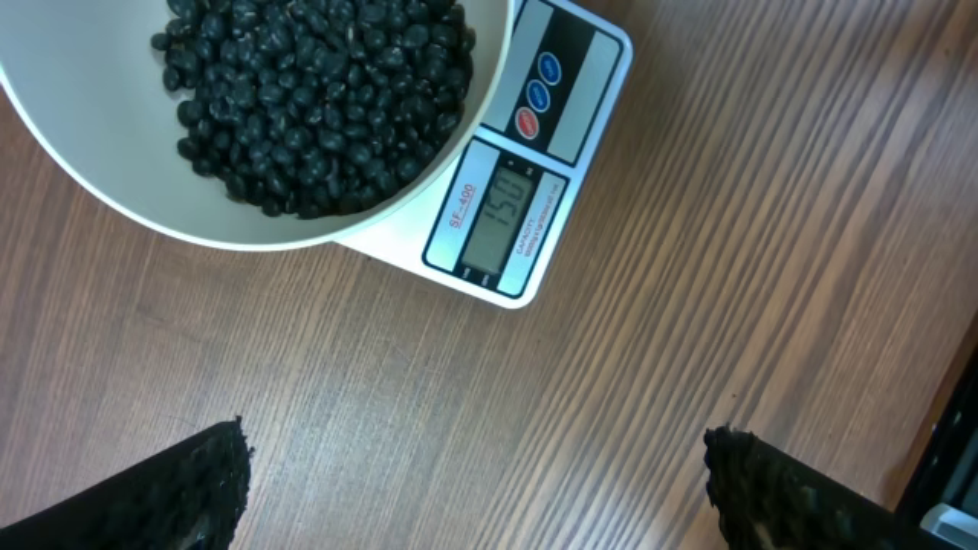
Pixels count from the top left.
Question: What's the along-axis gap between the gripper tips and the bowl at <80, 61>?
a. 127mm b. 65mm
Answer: a. 127mm

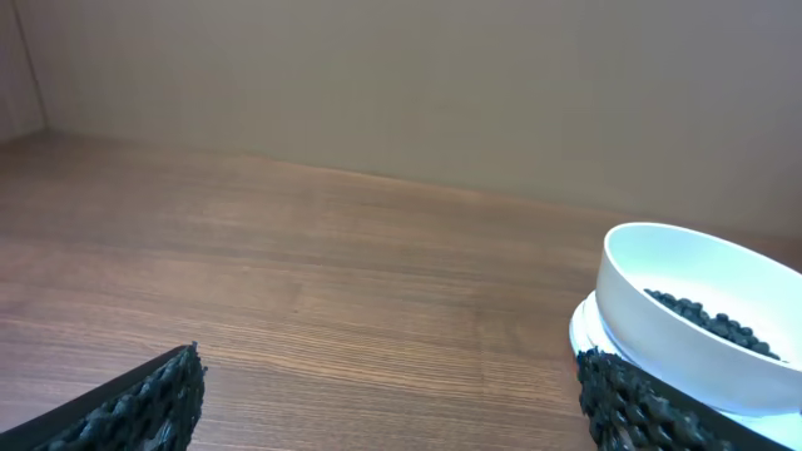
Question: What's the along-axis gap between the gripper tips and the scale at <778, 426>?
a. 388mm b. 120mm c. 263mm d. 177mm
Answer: b. 120mm

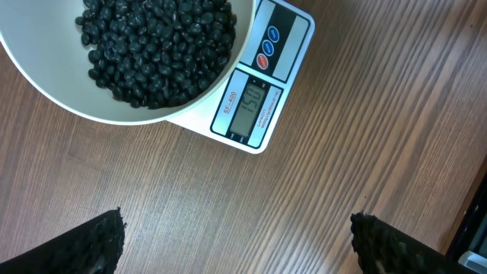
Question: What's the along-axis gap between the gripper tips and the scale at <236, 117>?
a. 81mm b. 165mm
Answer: b. 165mm

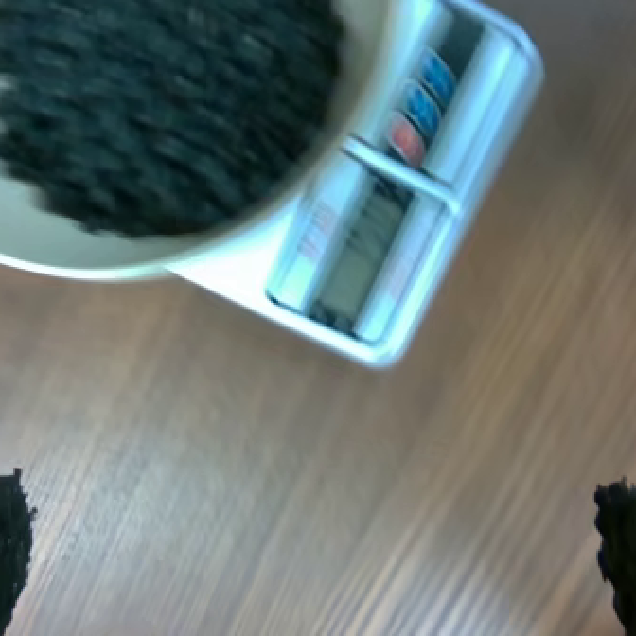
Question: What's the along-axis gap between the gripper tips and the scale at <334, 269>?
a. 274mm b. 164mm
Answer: b. 164mm

